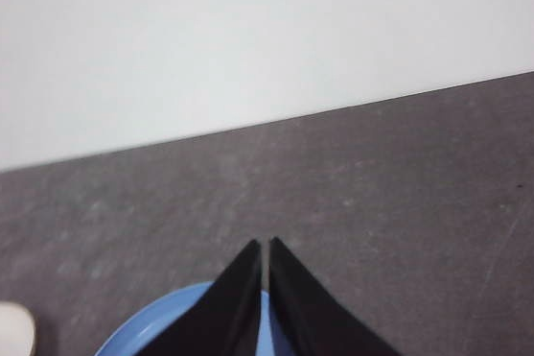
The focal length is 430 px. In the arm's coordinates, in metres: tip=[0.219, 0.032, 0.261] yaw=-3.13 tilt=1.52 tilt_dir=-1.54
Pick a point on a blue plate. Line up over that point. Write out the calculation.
Blue plate: at (153, 318)
Where the gripper would land: below the picture
Error right in the picture ≈ -0.180 m
Error up in the picture ≈ 0.222 m
Picture right, in the arm's axes = (cos(yaw), sin(yaw)) = (cos(-3.13), sin(-3.13)) = (-1.000, -0.012)
Picture up, in the arm's axes = (-sin(yaw), cos(yaw)) = (0.012, -1.000)
Move = error right × picture right + error up × picture up = -0.180 × (-1.000, -0.012) + 0.222 × (0.012, -1.000) = (0.183, -0.220) m
Target = tip + move = (0.219, 0.032) + (0.183, -0.220) = (0.402, -0.188) m
Distance to move = √(0.183² + (-0.220)²) = 0.286 m
Already lined up (within 0.02 m)? 0.286 ≥ 0.02, so no
